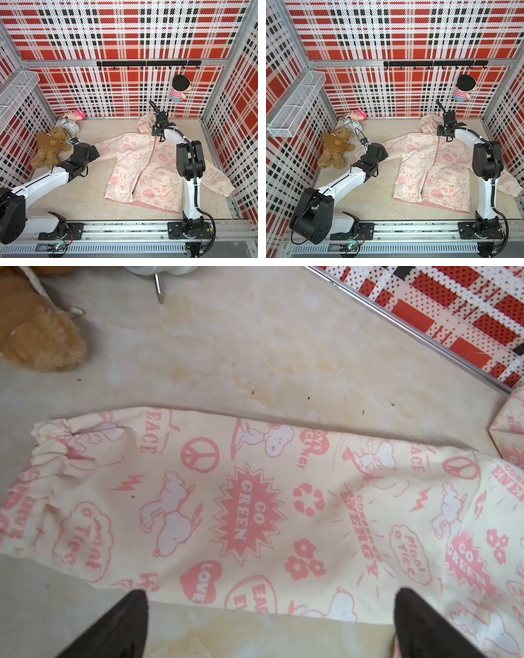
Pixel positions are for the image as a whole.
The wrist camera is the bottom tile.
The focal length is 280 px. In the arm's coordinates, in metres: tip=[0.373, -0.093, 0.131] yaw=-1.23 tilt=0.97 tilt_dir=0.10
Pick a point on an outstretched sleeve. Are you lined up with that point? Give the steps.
Outstretched sleeve: at (212, 511)
Spot straight below the gripper: (215, 598)
Gap right in the image: about -0.007 m
Gap up in the image: about 0.057 m
Image right, in the arm's axes = (cos(yaw), sin(yaw)) = (cos(-1.23), sin(-1.23)) = (0.334, -0.942)
Image up, in the arm's axes = (-sin(yaw), cos(yaw)) = (0.942, 0.334)
Move = gap right * image right + gap up * image up = -0.007 * (0.334, -0.942) + 0.057 * (0.942, 0.334) = (0.051, 0.026) m
New position = tip + move = (0.373, -0.093) + (0.051, 0.026) = (0.424, -0.067) m
Length of the move = sqrt(0.051^2 + 0.026^2) = 0.057 m
Lined up (within 0.02 m)? 0.057 >= 0.02, so no
